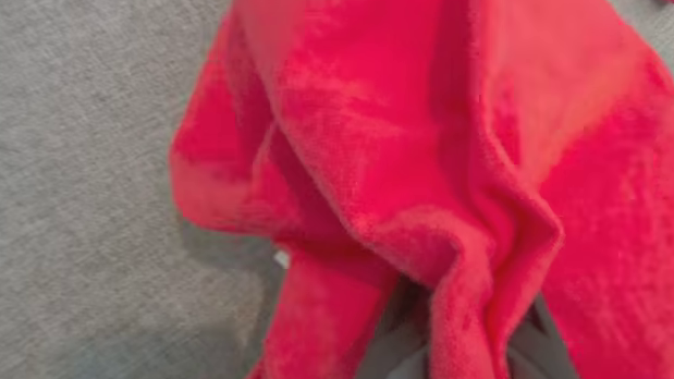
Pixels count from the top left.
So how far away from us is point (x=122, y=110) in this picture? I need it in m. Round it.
about 0.15 metres
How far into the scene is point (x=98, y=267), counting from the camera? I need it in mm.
about 138 millimetres
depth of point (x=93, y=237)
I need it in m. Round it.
about 0.14 metres
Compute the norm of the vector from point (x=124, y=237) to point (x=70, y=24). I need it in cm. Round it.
about 6 centimetres
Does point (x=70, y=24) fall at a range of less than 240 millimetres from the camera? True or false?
true
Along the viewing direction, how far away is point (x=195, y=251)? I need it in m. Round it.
about 0.15 metres
